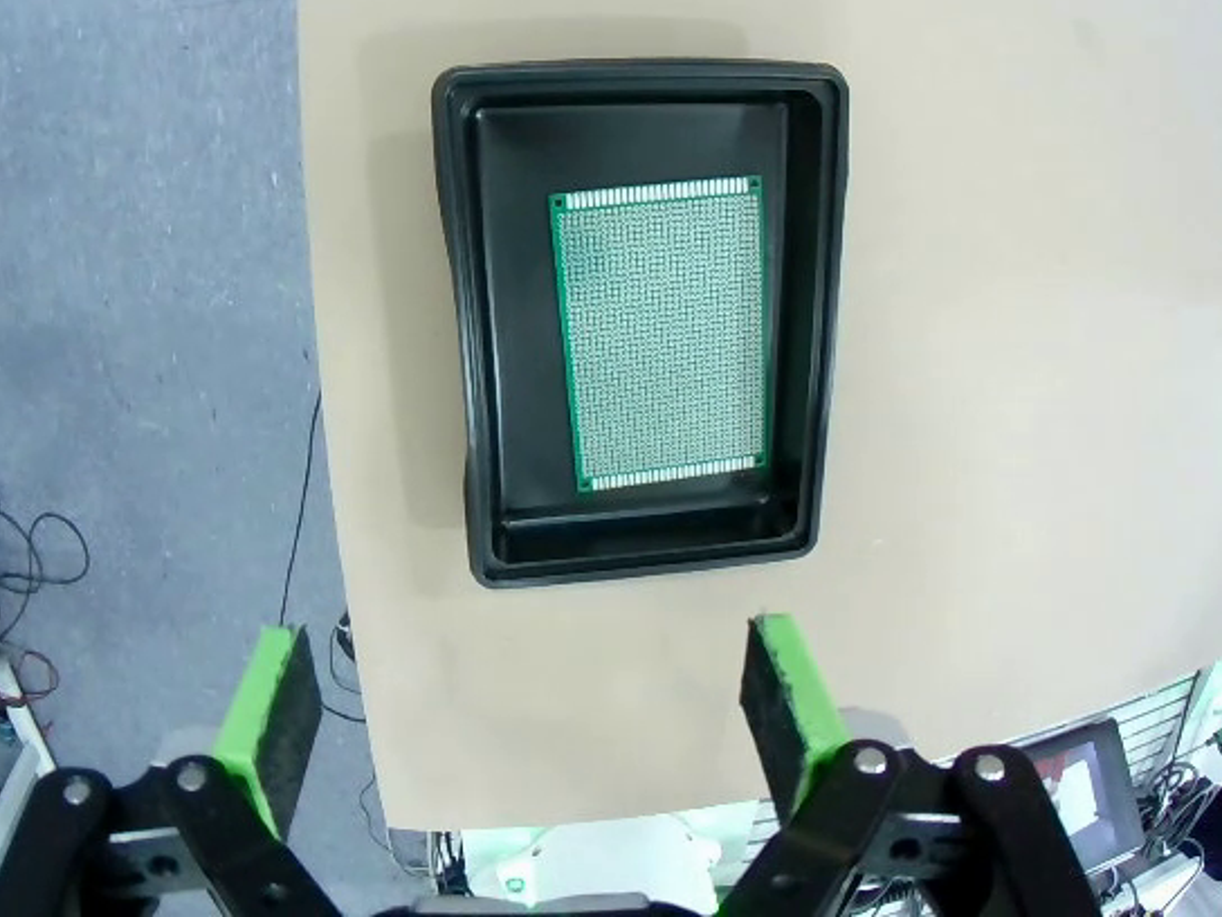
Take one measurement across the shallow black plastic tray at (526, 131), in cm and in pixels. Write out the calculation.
Real size ≈ 13.3 cm
Opposite edges: (458, 327), (835, 311)
Size in pixels = √((835 - 458)² + (327 - 311)²) = 377 px
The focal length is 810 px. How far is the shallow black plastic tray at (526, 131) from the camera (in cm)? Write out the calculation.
Depth = focal length × real size / size in pixels = 810 × 13.3 / 377 = 28.6 cm
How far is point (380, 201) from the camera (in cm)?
28.2
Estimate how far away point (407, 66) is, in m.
0.266
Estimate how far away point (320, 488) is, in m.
1.273
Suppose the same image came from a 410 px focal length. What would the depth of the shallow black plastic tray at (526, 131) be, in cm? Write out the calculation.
Depth = focal length × real size / size in pixels = 410 × 13.3 / 377 = 14.5 cm
